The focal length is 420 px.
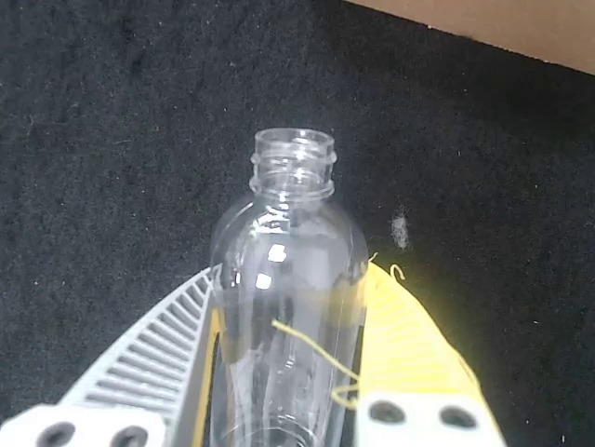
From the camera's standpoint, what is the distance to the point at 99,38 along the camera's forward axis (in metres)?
0.169

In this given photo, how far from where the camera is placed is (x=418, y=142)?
172 millimetres

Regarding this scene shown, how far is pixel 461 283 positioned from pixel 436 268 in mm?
12

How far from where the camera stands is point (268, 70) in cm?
17.0

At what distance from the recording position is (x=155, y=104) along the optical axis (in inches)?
6.73

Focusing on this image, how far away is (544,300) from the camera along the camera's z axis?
0.178 meters

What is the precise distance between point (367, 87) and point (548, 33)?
0.208 ft

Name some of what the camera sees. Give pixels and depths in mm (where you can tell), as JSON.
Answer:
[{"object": "cardboard box", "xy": [521, 28], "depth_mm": 148}, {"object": "clear bottle", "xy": [287, 279]}]

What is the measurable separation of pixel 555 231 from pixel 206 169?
146 mm

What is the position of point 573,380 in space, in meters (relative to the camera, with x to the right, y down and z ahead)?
(0.123, 0.070, 0.181)

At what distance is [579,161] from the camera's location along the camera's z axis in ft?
0.566

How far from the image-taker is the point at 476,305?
0.178m

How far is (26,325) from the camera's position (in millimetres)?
179

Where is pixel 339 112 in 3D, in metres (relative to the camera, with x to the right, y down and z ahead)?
(0.022, -0.043, 0.171)

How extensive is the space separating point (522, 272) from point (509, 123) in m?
0.062
